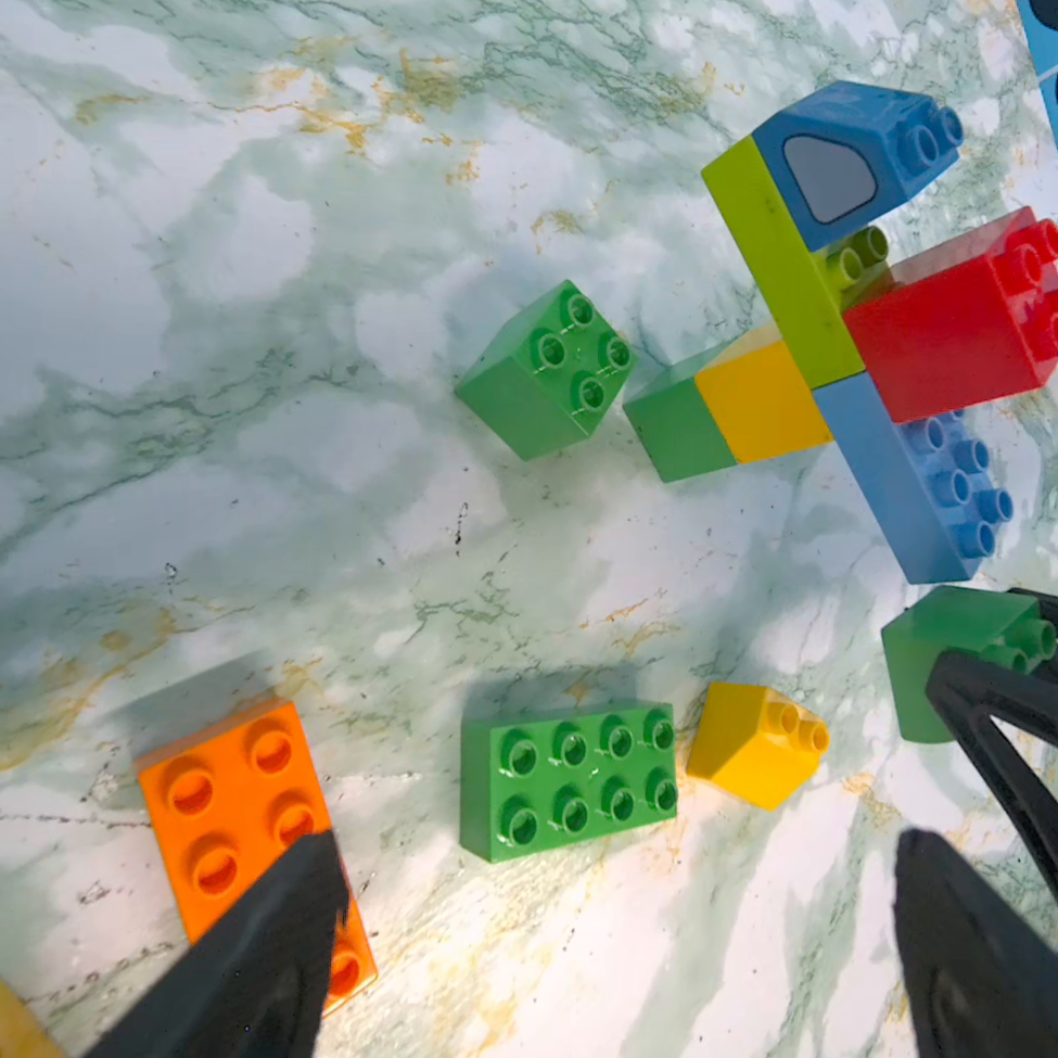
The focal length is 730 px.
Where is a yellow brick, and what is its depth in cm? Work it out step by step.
Position in the image: (761, 746)
Endpoints: (701, 718), (814, 771)
Size in the image = √((814 - 701)² + (771 - 718)²) = 125 px
Real size ≈ 4.1 cm
Depth = focal length · real size / size in the image = 730 · 4.1 / 125 = 23.9 cm
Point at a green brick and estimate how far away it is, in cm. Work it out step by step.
Position in the image: (565, 777)
Endpoints: (461, 790), (676, 776)
Size in the image = √((676 - 461)² + (790 - 776)²) = 215 px
Real size ≈ 6.4 cm
Depth = focal length · real size / size in the image = 730 · 6.4 / 215 = 21.7 cm
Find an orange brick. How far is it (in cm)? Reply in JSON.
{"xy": [233, 794], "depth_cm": 15.8}
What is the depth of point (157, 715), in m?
0.168
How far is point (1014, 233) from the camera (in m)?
0.164
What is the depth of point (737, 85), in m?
0.333
